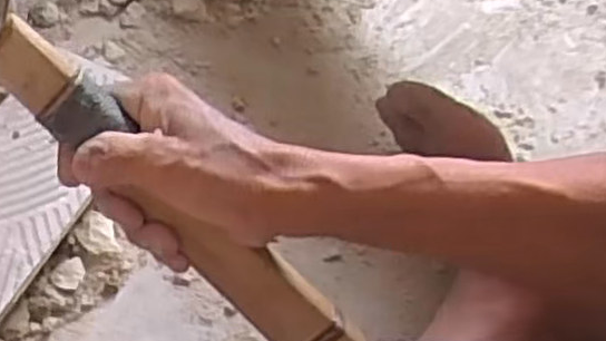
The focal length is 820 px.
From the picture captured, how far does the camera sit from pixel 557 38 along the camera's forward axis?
715 millimetres

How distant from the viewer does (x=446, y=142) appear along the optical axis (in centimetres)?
57.0

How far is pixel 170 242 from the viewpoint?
1.404 feet

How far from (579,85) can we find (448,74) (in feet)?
0.331

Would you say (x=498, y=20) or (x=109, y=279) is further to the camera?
(x=498, y=20)

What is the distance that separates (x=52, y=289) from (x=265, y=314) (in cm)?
14.5

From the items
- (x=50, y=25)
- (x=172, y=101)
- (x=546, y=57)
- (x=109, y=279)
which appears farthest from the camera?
(x=546, y=57)

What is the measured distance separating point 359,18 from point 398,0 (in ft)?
0.136

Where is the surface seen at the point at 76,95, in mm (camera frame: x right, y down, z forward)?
(-113, -38, 401)

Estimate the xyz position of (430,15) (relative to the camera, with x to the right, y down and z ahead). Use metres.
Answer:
(0.100, -0.127, 0.709)

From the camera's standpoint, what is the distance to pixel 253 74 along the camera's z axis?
2.098 feet

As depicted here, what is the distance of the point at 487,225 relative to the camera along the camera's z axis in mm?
407

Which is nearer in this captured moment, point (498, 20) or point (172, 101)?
point (172, 101)

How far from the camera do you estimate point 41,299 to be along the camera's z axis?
0.499 meters

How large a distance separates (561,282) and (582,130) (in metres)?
0.279

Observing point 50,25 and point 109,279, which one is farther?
point 50,25

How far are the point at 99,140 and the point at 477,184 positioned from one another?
0.181m

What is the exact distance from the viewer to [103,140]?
0.398m

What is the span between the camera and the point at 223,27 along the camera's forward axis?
2.175 ft

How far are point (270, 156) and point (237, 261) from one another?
0.235 feet

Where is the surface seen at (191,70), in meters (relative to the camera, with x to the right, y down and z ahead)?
(-0.086, -0.077, 0.630)

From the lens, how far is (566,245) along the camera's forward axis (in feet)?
1.331

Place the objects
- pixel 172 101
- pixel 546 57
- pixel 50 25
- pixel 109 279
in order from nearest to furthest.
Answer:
pixel 172 101
pixel 109 279
pixel 50 25
pixel 546 57
